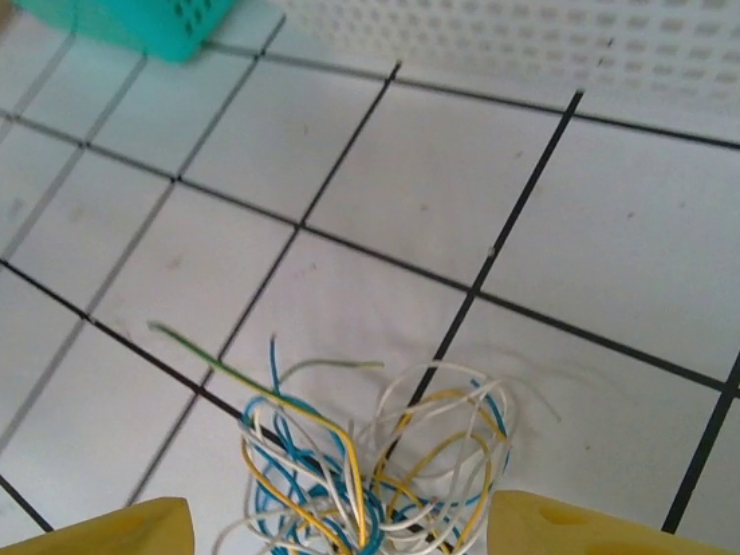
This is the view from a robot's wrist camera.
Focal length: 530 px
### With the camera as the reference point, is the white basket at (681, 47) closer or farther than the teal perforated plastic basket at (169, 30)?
closer

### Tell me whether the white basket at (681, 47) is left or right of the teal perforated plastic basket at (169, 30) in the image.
right

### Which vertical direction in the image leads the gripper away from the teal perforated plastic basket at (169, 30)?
down

